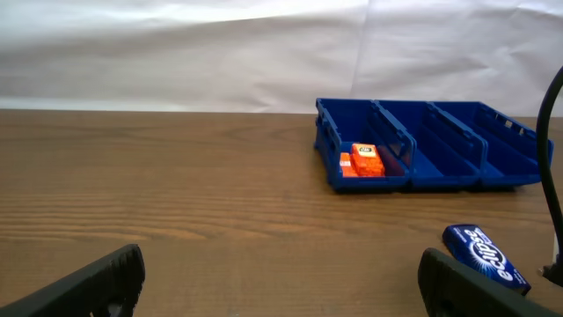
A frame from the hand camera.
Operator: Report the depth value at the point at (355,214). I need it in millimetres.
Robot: 358
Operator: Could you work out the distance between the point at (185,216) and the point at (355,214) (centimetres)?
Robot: 21.0
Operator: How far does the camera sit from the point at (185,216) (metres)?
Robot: 0.341
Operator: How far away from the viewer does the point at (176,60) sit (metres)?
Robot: 0.547
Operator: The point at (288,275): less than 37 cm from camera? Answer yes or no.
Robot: Yes.
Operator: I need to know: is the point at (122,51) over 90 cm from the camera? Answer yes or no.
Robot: No.
